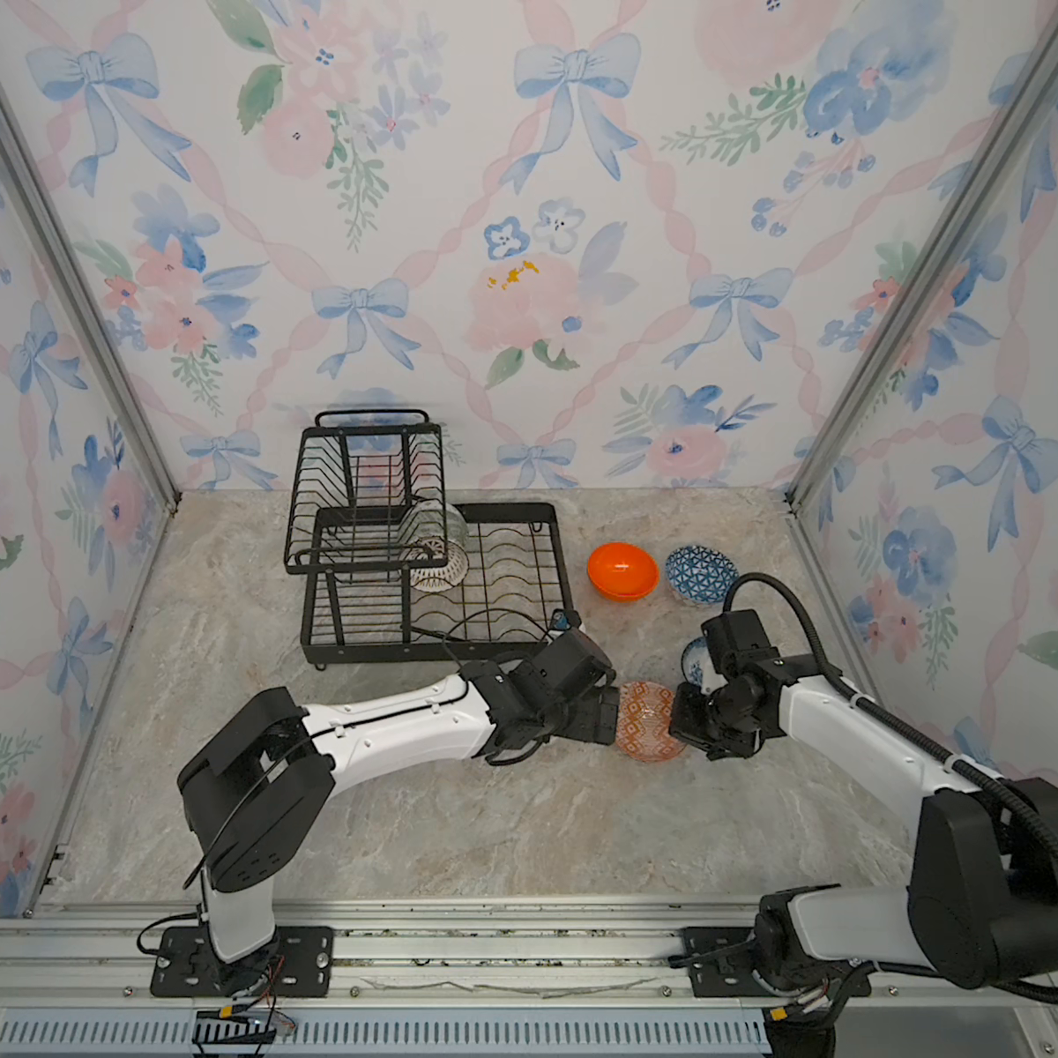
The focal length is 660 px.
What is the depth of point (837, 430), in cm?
110.4
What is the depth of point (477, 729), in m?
0.57
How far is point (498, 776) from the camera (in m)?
0.90
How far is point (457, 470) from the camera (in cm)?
121.9
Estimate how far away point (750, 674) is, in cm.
66.1
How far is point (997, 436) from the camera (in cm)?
81.7
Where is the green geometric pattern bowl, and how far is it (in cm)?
(452, 524), 110.2 cm
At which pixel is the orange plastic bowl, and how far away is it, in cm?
(621, 572), 106.8 cm
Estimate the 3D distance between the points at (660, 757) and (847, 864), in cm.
25.1
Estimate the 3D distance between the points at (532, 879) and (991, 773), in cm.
51.1
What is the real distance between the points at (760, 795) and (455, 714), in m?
0.55
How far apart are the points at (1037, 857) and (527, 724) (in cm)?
37.4
